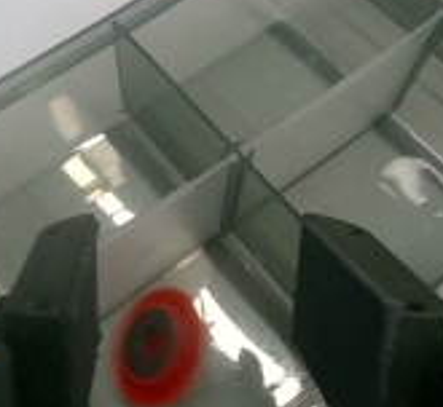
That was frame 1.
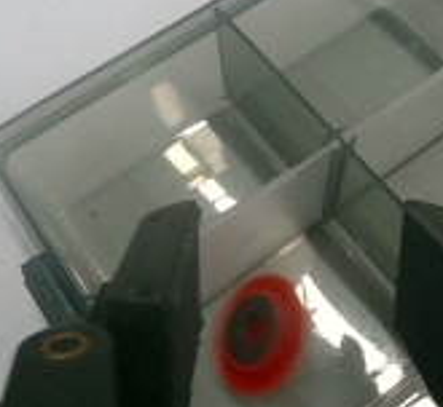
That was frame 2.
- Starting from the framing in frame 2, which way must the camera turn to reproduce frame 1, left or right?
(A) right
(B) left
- A
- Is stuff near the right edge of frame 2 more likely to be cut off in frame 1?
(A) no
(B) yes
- A
